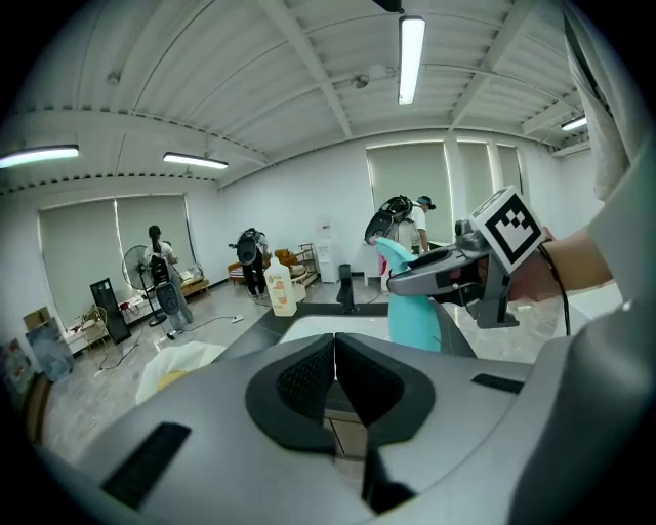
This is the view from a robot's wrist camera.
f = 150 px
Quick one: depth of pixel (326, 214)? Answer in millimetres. The z-distance from the camera to pixel (326, 214) is 3094 millimetres.
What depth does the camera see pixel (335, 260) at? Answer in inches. In this image, the depth of pixel (335, 260) is roughly 120.8 inches.
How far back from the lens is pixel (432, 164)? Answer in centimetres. The camera sees pixel (432, 164) at a depth of 237.5 centimetres.
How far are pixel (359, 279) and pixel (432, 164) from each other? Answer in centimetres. The estimated distance from pixel (432, 164) to pixel (359, 279) is 269.3 centimetres.
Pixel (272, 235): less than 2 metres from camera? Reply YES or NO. NO
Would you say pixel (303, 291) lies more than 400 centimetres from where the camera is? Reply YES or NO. NO
